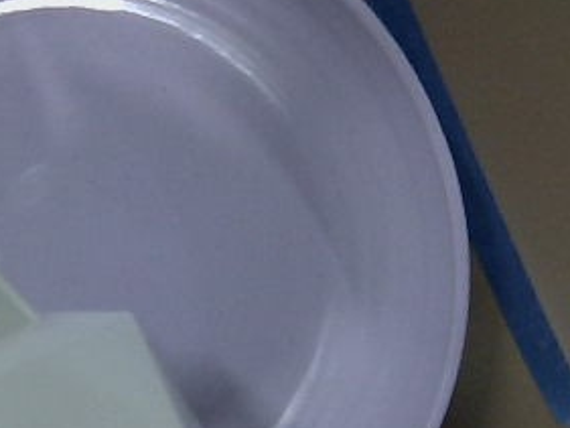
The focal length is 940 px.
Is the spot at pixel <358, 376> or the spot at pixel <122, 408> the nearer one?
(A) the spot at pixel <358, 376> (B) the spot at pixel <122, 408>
(B) the spot at pixel <122, 408>
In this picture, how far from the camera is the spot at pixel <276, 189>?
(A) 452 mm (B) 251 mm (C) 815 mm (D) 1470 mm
(B) 251 mm
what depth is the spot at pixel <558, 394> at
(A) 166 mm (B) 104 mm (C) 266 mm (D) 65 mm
(C) 266 mm
